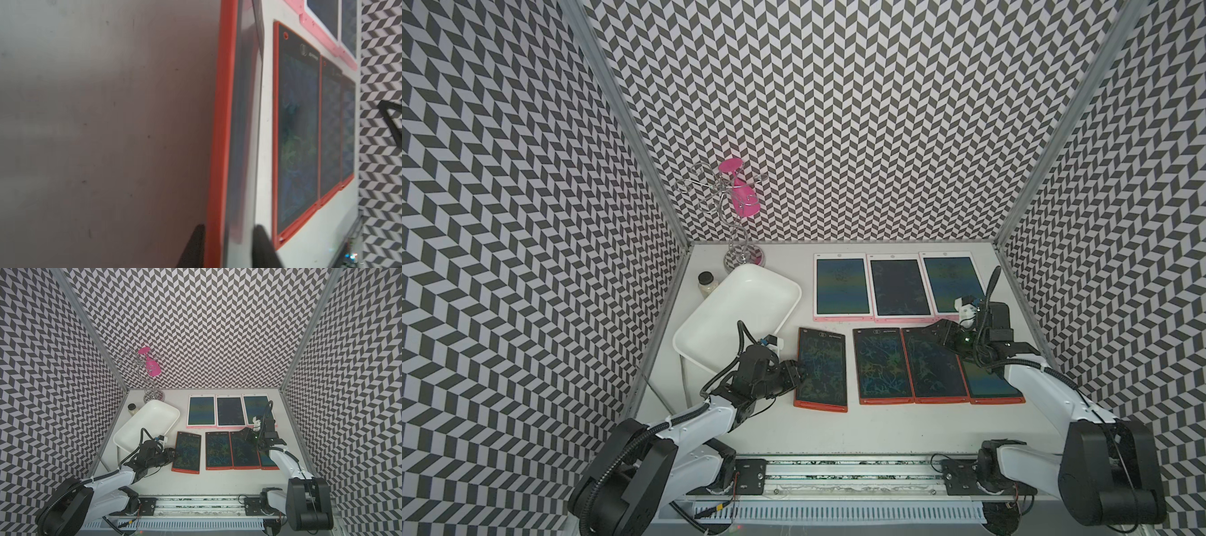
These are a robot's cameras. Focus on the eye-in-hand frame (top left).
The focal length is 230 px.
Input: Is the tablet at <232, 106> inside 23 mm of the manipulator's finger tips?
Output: No.
